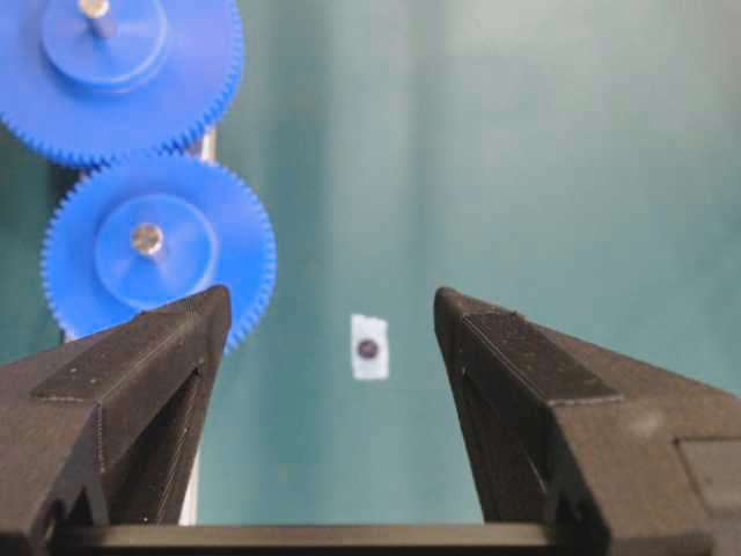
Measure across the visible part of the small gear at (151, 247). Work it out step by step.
Real size ≈ 10.0 cm
Edges: (45, 239), (275, 258)
Size in the image = √((275 - 45)² + (258 - 239)²) = 231 px
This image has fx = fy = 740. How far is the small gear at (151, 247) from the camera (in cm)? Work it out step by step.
Depth = focal length × real size / size in the image = 740 × 10.0 / 231 = 32.0 cm
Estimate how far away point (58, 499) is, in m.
0.087
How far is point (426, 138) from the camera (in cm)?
40.4
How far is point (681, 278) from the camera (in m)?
0.384
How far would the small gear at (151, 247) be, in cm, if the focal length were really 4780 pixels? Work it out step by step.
Depth = focal length × real size / size in the image = 4780 × 10.0 / 231 = 206.9 cm
